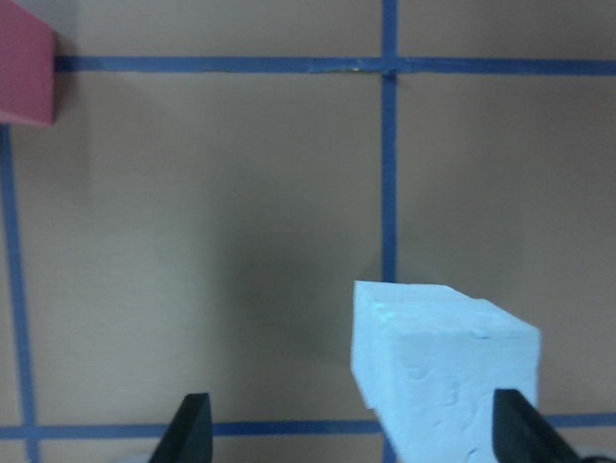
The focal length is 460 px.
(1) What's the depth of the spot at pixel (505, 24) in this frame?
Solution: 30.2 cm
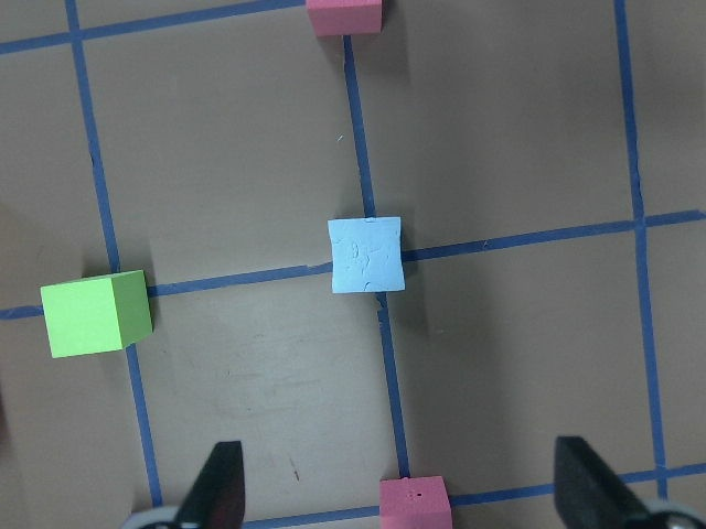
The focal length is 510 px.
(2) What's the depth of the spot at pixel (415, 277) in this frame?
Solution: 47.2 cm
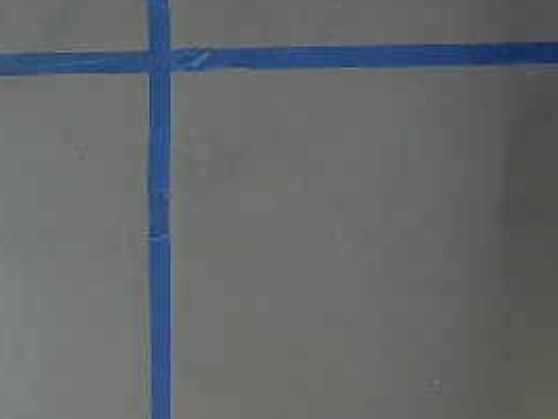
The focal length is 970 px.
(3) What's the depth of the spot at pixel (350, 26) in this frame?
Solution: 45.6 cm
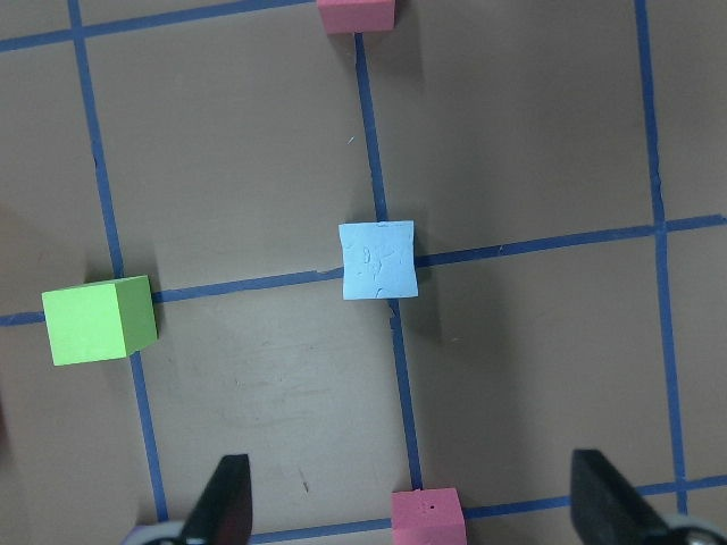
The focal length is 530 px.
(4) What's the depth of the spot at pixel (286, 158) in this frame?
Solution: 46.5 cm
